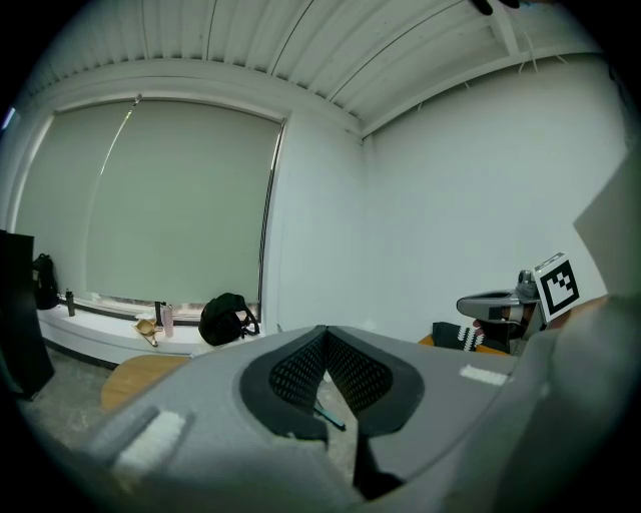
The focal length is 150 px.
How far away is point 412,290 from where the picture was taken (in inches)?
46.92

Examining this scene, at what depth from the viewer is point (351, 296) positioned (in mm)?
1572

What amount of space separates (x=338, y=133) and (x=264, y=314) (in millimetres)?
2049

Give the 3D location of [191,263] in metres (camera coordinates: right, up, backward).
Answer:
(-1.040, -0.076, -0.985)

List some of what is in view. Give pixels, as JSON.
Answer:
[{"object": "short teal stroke", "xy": [330, 418]}]

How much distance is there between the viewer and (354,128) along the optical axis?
153.5 centimetres

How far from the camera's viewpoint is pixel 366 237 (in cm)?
166.5

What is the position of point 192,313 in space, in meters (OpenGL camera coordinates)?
(-1.176, -0.542, -1.072)

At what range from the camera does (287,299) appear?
3.976 feet

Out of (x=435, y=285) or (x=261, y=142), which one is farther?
(x=261, y=142)

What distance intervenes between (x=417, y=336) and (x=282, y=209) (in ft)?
5.123

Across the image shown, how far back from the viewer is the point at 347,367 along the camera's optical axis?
0.082m

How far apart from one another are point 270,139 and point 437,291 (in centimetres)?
206.9

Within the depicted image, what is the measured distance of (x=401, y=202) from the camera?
4.371 feet

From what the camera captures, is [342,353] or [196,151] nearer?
[342,353]

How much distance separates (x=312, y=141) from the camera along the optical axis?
133.0cm

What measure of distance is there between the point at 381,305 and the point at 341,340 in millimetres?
1538

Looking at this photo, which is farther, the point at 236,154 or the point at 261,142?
the point at 261,142
